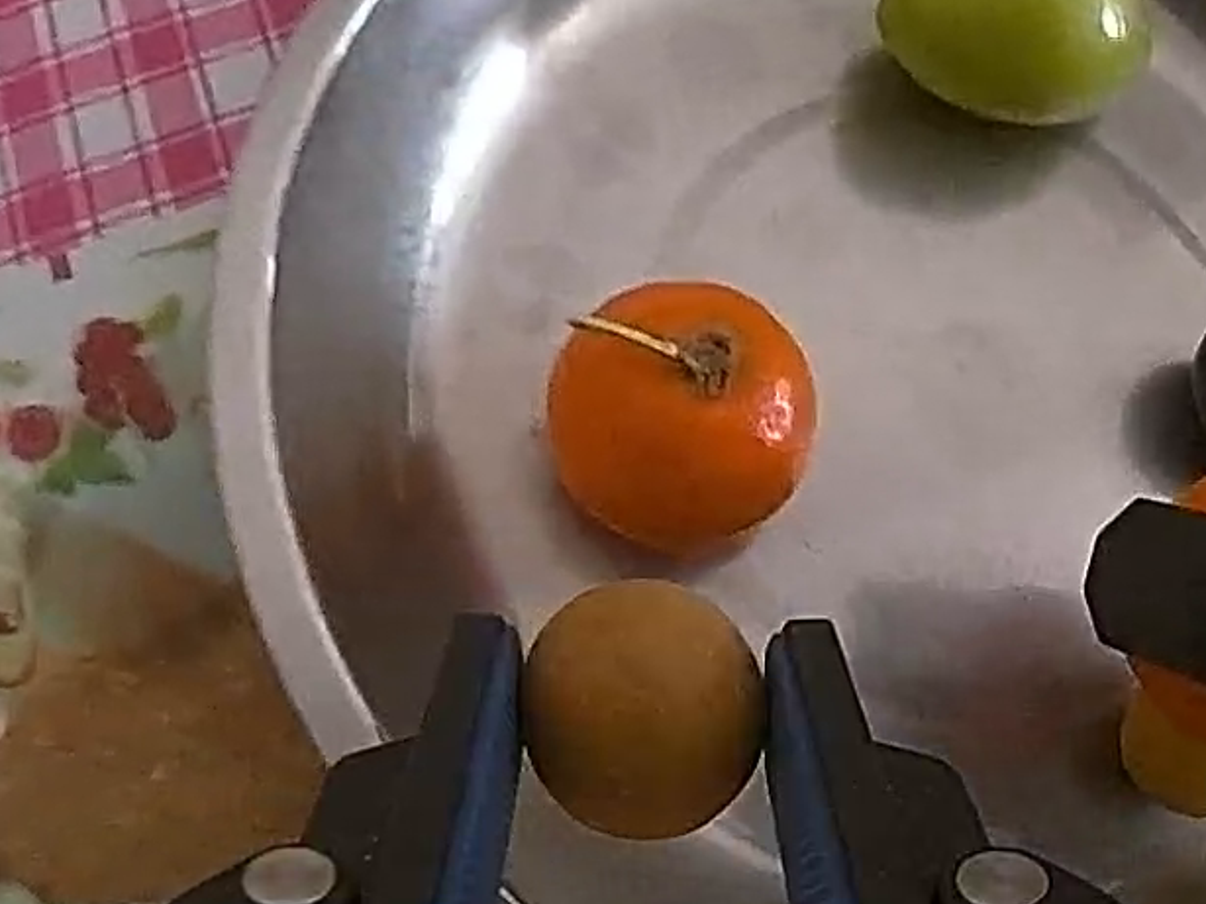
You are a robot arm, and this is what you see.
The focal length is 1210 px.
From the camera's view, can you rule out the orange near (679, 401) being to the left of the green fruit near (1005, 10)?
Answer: No.
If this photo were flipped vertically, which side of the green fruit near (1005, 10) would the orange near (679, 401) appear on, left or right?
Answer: Left.
